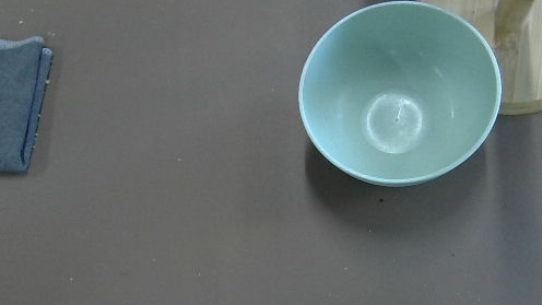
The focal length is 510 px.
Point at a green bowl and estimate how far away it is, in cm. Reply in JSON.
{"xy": [399, 88], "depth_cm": 39.0}
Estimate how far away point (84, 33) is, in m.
0.463
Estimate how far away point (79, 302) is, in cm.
40.4
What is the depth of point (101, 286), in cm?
40.4
